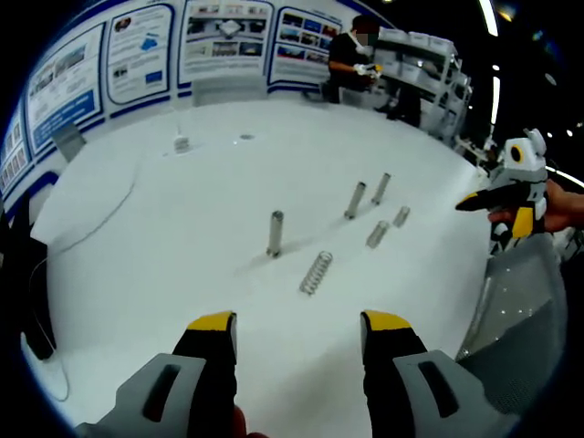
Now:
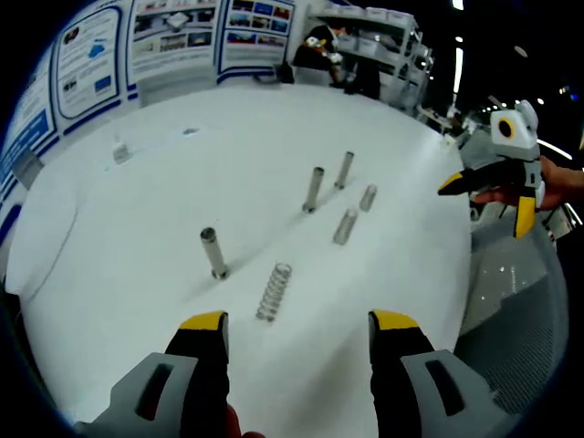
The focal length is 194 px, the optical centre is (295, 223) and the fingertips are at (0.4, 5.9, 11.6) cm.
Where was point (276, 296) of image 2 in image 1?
[317, 277]
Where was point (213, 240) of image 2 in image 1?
[280, 220]
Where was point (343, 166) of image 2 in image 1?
[380, 185]
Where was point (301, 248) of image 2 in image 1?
[340, 246]
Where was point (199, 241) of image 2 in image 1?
[268, 219]
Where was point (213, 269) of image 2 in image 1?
[269, 248]
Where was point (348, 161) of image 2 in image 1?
[385, 182]
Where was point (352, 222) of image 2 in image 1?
[383, 231]
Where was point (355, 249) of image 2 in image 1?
[383, 254]
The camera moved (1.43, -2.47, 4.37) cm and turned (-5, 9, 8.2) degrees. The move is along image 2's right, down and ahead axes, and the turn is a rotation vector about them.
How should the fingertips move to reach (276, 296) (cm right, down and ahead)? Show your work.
Same point in image 1: (317, 277)
Lens distortion: small
With the camera's turn undone = (317, 277) rotated by (5, -9, -8.2) degrees = (292, 257)
Disparity in y = 257 − 296 = -39 px
Pixels from centre = 257 − 223 = 34 px
Depth = (focal length × move down − pixels from centre × move ahead) ÷ disparity = (194 × (-2.47) − 34 × 4.37) ÷ (-39) = (-479.18 − 148.58) ÷ (-39) = -627.76 ÷ (-39) = 16.1 cm
Right of the camera ≈ -1.7 cm
Down from the camera ≈ 6.4 cm
Offset = (right, down, depth) − fingertips = (-1.7, 6.4, 16.1) − (0.4, 5.9, 11.6) = (-2.1, 0.5, 4.5) cm
Between the fingers? no
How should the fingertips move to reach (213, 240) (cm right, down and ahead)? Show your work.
Same point in image 1: (280, 220)
Lens distortion: too large to triangulate
Depth by eye ≈ 12.3 cm
Right of the camera ≈ -5.6 cm
Down from the camera ≈ 1.2 cm
Offset = (right, down, depth) − fingertips = (-5.6, 1.2, 12.3) − (0.4, 5.9, 11.6) = (-6.0, -4.7, 0.7) cm
Between the fingers? no
